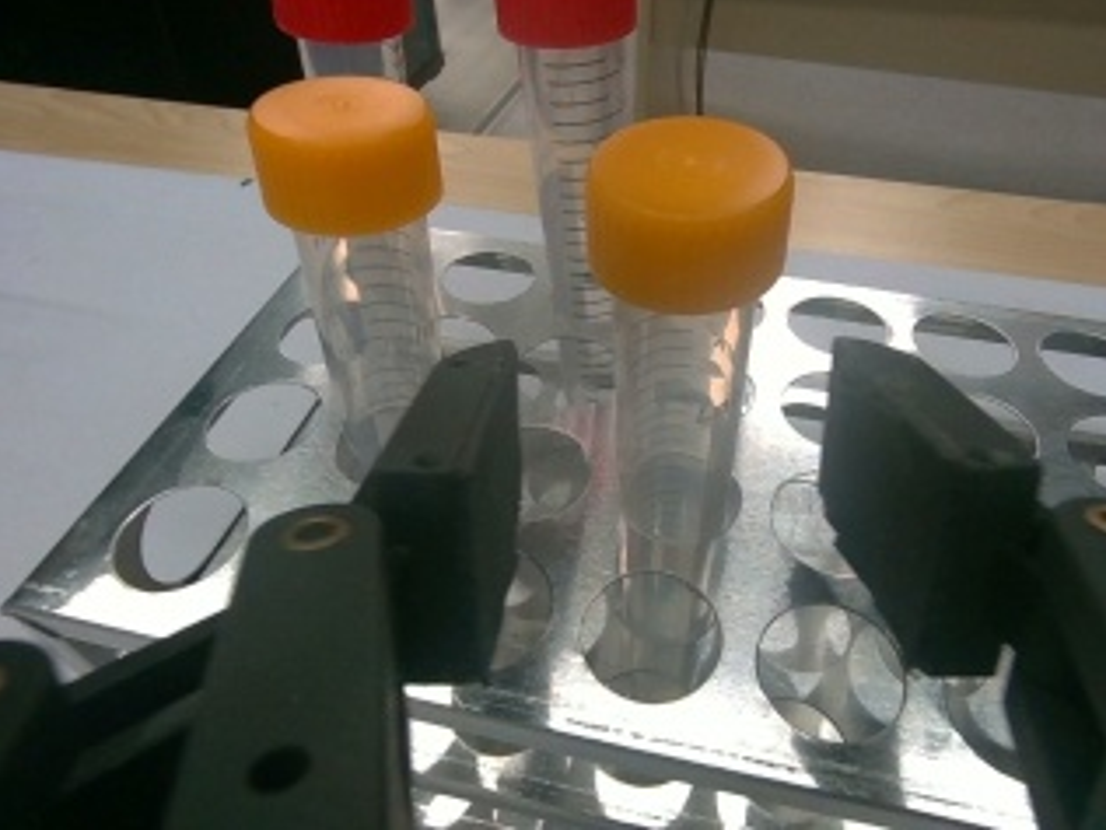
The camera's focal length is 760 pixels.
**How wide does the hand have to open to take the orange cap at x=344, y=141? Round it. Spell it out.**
Two centimetres.

